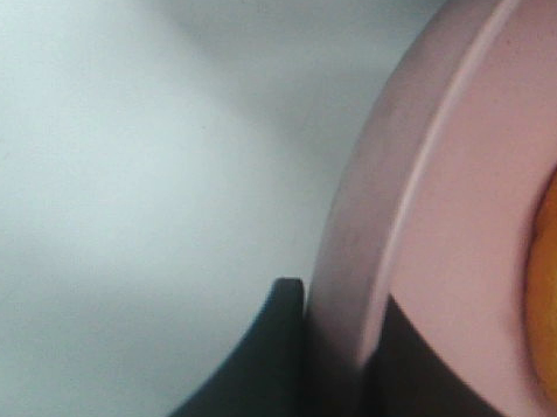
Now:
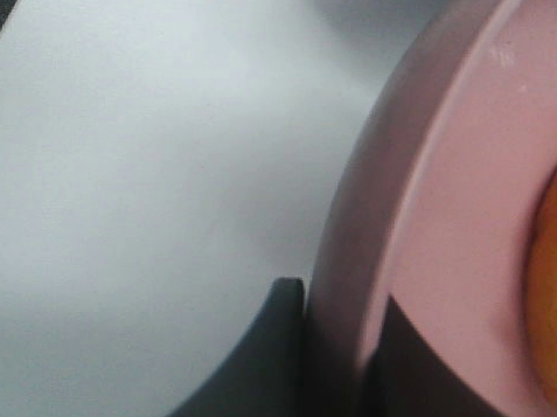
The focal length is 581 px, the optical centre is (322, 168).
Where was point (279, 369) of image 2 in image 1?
on the gripper
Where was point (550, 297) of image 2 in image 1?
moved
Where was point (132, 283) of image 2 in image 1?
out of view
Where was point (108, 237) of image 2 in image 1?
out of view
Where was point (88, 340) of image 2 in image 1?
out of view
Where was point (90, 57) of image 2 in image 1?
out of view
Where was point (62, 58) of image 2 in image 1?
out of view
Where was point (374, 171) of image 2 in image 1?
moved
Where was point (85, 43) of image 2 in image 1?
out of view
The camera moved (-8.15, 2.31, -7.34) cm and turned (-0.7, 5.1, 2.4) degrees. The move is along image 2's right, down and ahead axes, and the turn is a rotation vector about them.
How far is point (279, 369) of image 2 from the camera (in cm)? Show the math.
Match in image 1: it moves with the camera, so can't triangulate
Depth by eye ≈ 8.3 cm
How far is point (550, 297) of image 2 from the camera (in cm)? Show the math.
Match in image 1: it moved, so can't triangulate
Depth by eye ≈ 14.3 cm
